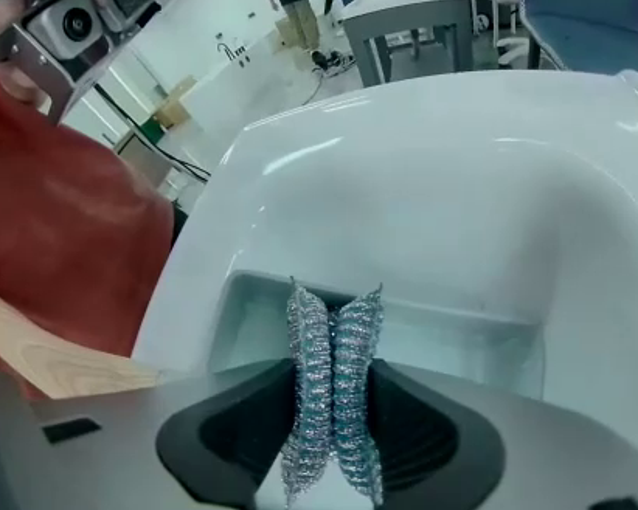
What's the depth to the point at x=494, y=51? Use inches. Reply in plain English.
36.0 inches.
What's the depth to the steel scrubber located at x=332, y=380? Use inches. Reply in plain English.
3.3 inches.
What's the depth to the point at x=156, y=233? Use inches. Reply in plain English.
8.5 inches.
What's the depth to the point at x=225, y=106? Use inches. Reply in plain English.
95.2 inches.
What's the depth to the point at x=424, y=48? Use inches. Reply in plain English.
34.8 inches.
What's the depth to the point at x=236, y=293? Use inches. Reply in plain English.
4.9 inches.
